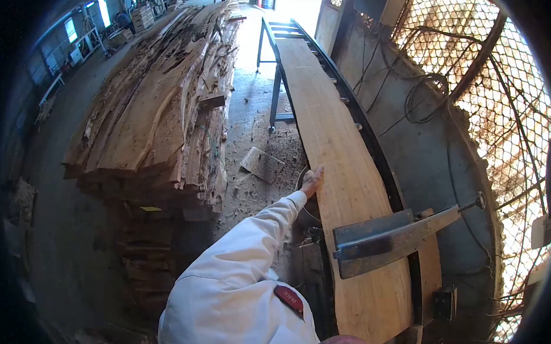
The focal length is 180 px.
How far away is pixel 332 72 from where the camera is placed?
3.743 feet

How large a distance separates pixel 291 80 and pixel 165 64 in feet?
2.626

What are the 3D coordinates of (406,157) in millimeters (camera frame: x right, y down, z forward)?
(996, -126, 1126)

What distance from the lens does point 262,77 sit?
261.8 cm

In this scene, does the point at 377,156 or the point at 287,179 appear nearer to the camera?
the point at 377,156

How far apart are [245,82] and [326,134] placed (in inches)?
86.04

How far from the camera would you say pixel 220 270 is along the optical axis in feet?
0.654

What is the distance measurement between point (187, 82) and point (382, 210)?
111.4 centimetres

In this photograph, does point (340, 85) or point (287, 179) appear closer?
point (340, 85)

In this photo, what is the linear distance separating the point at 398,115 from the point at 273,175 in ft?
4.092

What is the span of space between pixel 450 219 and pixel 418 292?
0.358 m

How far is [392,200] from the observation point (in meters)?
0.702

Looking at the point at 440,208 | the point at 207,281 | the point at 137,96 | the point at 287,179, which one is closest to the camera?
the point at 207,281

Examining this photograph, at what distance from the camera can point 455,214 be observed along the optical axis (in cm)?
42.5

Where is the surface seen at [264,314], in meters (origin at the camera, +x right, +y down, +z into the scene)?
(-0.016, 0.182, 0.182)

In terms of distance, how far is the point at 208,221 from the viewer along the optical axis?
1509mm

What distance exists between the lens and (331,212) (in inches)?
25.49

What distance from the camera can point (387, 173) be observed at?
74.5cm

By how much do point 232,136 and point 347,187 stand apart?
60.78 inches

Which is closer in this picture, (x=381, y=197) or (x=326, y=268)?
(x=326, y=268)

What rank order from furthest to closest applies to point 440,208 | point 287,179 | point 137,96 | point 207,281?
1. point 287,179
2. point 440,208
3. point 137,96
4. point 207,281

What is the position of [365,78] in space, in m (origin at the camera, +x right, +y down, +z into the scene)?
(0.869, -0.933, 1.458)

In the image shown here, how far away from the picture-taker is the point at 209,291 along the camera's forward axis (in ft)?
0.524
